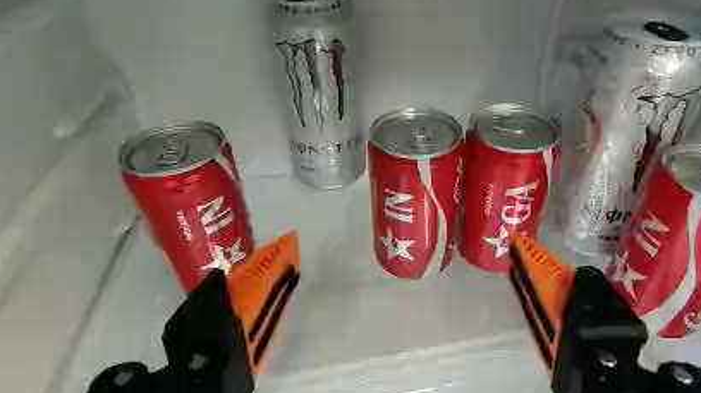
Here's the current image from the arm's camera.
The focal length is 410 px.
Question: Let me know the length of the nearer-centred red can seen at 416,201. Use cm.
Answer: Approx. 11.1 cm.

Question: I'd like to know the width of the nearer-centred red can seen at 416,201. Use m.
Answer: Approx. 0.055 m.

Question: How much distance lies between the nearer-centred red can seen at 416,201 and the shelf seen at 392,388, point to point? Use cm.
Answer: Approx. 10.3 cm.

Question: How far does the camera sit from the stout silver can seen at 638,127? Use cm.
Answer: Approx. 22.6 cm.

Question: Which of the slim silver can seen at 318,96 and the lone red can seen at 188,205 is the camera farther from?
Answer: The slim silver can.

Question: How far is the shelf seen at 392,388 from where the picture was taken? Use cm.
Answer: Approx. 22.4 cm.

